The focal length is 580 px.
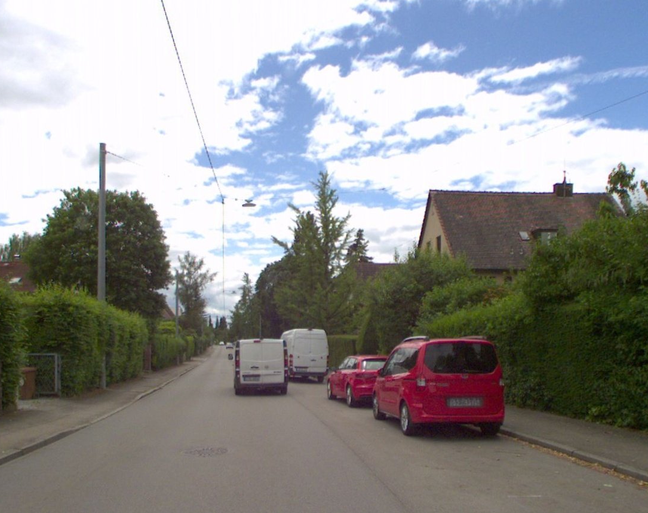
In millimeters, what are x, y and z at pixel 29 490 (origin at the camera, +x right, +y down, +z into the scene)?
(-3311, 2565, 5943)

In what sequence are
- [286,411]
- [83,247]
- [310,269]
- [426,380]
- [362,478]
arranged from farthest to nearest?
1. [310,269]
2. [83,247]
3. [286,411]
4. [426,380]
5. [362,478]

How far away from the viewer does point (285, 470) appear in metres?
6.74

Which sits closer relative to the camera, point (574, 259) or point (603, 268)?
point (603, 268)

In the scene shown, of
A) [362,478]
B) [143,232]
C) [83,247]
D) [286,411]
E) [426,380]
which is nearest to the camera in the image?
[362,478]

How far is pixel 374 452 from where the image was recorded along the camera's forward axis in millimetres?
8059

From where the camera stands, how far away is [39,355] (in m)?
16.5

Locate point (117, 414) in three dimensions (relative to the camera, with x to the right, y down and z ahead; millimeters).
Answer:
(-5290, 3941, 13961)

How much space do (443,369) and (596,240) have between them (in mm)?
3546

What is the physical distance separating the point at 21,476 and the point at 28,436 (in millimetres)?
3059

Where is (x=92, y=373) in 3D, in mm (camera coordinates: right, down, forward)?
(-8135, 4023, 19318)

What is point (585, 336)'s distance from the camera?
35.8 ft

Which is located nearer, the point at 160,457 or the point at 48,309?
the point at 160,457

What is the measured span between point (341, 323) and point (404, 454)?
4075cm

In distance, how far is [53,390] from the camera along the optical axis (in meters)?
16.3

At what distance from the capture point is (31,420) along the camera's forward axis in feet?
37.3

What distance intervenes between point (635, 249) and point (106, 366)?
1799 centimetres

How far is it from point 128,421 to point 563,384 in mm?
9212

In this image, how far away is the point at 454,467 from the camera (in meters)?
7.15

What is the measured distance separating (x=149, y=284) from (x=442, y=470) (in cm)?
3210

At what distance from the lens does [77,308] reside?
1711cm

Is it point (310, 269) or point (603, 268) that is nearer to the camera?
point (603, 268)

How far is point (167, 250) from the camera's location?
38646 mm
